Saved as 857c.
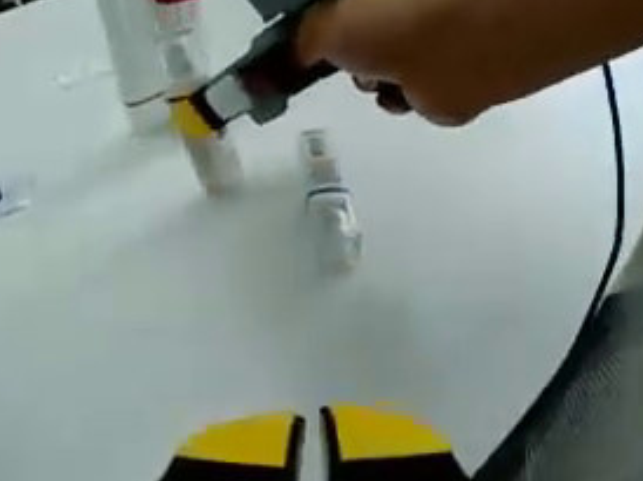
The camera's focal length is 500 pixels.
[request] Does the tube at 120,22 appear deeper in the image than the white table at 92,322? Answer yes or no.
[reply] Yes
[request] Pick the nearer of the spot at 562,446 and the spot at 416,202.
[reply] spot at 562,446
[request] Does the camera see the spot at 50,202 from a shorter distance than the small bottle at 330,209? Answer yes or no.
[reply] No
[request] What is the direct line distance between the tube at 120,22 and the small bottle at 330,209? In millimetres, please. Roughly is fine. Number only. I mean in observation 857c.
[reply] 237
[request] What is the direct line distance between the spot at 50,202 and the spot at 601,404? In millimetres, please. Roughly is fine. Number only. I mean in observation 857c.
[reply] 410
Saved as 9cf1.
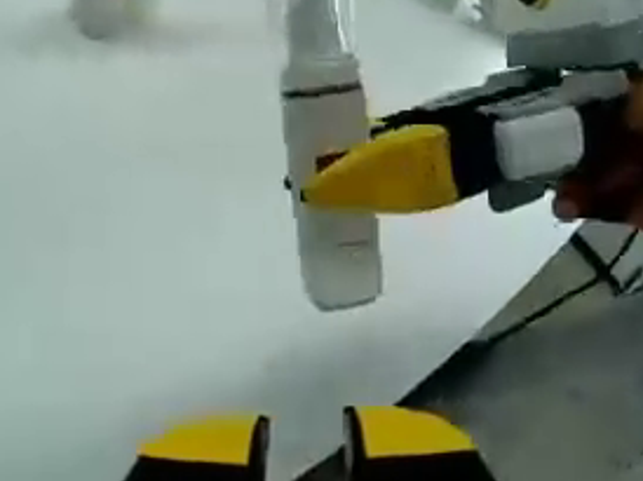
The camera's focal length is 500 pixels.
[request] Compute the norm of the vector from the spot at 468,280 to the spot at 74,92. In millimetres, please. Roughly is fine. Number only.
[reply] 321
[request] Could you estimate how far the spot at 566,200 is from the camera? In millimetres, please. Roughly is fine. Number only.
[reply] 218
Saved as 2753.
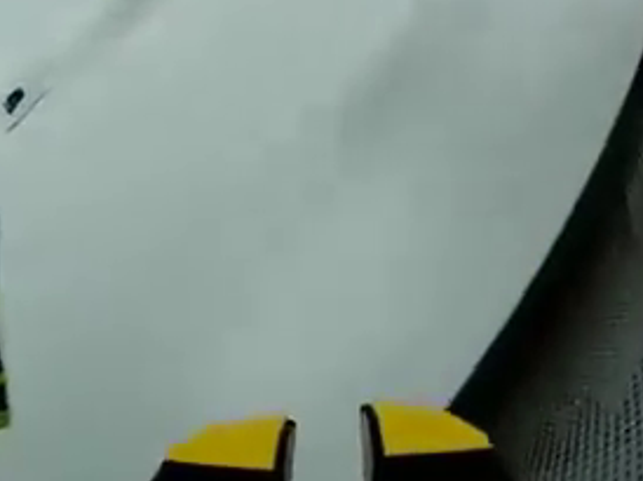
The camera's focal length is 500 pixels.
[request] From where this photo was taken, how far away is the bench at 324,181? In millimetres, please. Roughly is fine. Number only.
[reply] 223
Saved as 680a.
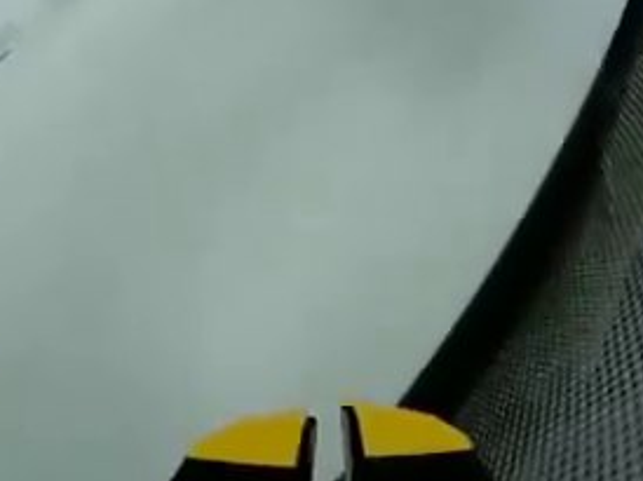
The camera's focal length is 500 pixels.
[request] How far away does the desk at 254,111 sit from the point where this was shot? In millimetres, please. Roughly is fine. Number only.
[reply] 220
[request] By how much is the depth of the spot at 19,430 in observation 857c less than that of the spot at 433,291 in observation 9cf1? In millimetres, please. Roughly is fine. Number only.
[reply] 124
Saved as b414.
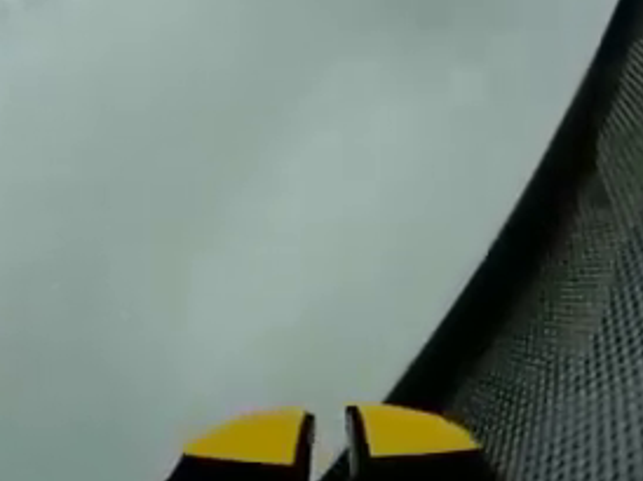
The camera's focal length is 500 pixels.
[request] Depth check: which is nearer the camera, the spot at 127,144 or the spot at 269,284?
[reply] spot at 269,284
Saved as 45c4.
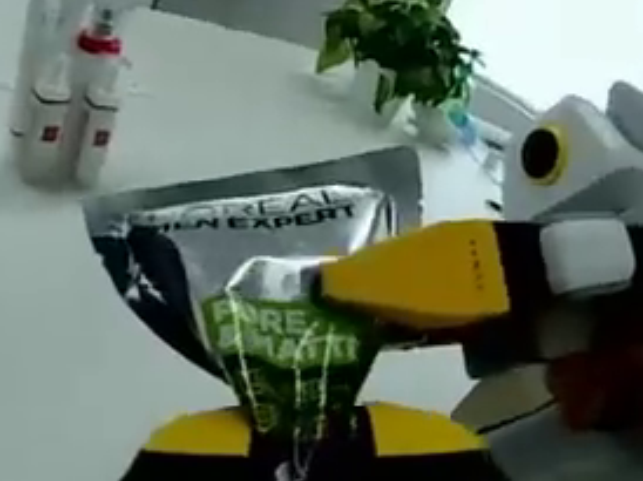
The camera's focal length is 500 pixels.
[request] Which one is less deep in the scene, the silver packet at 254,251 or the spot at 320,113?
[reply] silver packet at 254,251
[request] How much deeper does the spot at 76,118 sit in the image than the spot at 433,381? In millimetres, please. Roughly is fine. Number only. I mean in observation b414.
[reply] 63
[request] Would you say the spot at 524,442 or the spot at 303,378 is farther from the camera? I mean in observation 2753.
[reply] spot at 303,378
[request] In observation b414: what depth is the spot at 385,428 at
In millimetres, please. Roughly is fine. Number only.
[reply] 98
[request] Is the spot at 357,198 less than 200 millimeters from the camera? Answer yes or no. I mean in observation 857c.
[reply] No
